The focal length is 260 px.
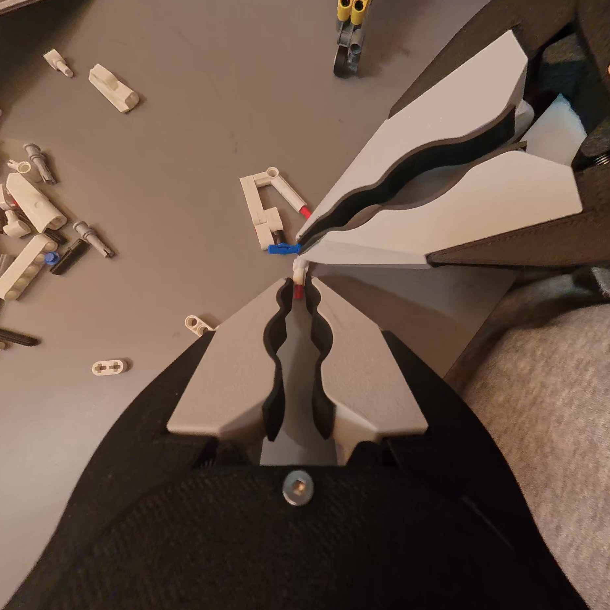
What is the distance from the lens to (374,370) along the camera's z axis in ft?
0.264

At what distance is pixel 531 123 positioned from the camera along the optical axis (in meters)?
0.099

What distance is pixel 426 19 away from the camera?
19.8 centimetres

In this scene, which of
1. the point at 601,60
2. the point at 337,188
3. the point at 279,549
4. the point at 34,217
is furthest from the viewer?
the point at 34,217

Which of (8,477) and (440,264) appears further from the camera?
(8,477)

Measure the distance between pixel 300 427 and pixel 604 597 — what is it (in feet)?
0.404

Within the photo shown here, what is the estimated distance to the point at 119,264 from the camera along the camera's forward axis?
15.2 cm

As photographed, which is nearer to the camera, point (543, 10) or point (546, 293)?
point (543, 10)

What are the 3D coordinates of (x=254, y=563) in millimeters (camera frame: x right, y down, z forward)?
(-8, 40, 41)

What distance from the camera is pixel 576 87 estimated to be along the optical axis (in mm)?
81

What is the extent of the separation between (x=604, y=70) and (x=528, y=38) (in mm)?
25

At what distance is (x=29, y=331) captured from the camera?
0.142m

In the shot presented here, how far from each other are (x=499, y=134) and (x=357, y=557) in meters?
0.123

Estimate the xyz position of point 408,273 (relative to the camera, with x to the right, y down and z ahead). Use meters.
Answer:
(0.064, -0.019, 0.163)

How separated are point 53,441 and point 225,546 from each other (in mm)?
150

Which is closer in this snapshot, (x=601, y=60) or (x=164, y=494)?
(x=164, y=494)

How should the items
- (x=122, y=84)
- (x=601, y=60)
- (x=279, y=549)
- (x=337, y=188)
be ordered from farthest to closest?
1. (x=122, y=84)
2. (x=337, y=188)
3. (x=601, y=60)
4. (x=279, y=549)

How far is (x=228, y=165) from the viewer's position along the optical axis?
0.168 metres

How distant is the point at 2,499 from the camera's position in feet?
0.420

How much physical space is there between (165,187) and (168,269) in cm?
5.2

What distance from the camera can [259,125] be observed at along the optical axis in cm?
17.4

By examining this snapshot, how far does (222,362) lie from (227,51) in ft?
0.714

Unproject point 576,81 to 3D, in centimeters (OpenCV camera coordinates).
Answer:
(8.1, -6.7, 8.0)
